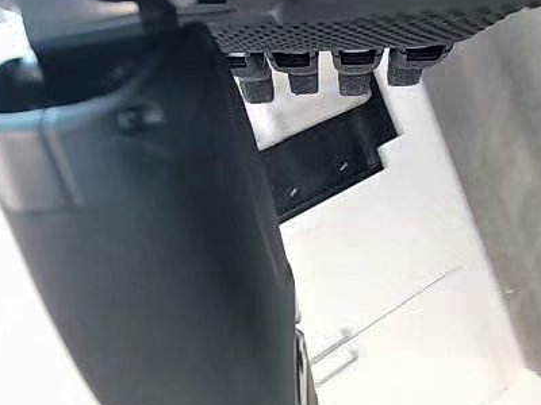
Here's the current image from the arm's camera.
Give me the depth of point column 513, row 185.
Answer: 93.0 cm, roughly.
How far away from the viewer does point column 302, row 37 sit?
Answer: Point column 302, row 37 sits about 7.6 cm away.
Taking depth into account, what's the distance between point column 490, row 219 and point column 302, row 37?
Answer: Best guess: 114.0 cm.
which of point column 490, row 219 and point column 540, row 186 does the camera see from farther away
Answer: That would be point column 490, row 219.
